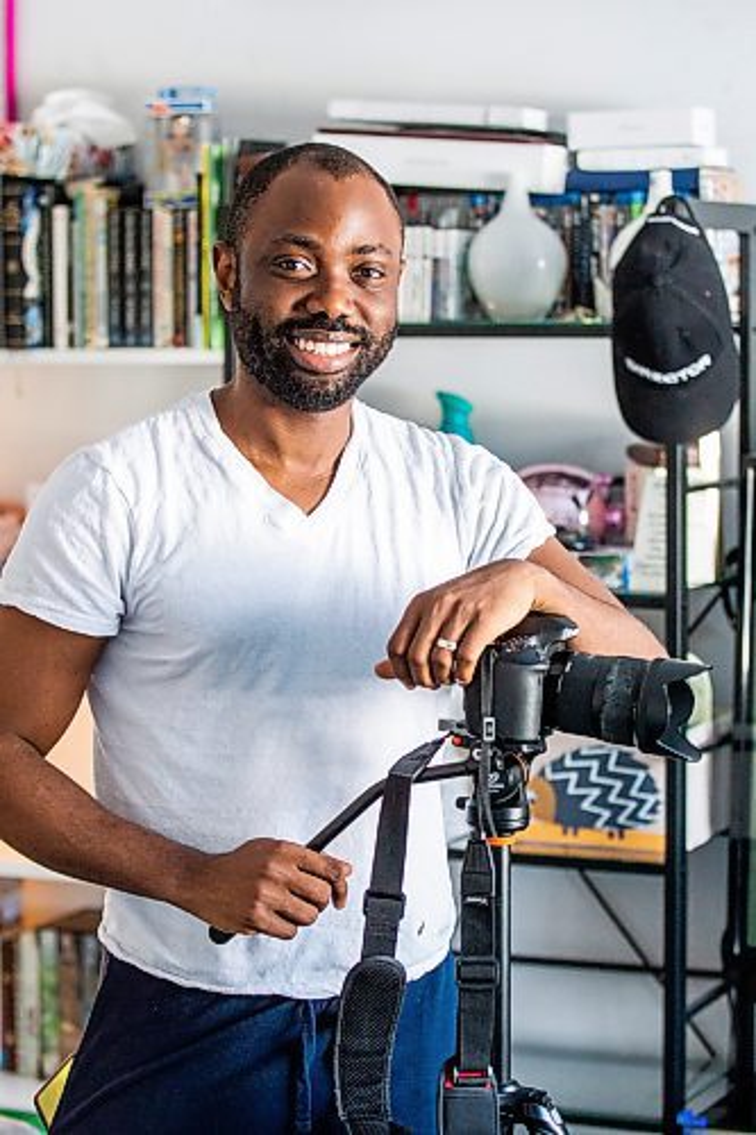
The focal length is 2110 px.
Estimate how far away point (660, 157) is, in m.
2.637
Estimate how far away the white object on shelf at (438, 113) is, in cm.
271.3
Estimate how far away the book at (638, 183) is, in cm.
264.2
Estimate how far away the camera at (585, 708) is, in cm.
130.1
